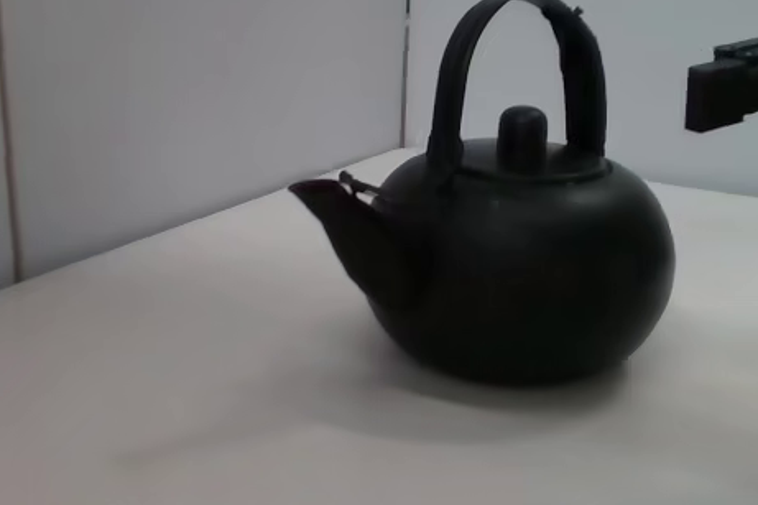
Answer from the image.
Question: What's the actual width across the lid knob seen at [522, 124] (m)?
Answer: 0.020 m

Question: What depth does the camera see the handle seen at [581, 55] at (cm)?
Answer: 43.2 cm

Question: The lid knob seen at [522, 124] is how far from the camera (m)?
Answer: 0.410 m

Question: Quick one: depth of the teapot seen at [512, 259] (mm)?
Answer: 379 mm

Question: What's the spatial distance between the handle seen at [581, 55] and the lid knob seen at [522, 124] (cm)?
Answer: 4.8 cm

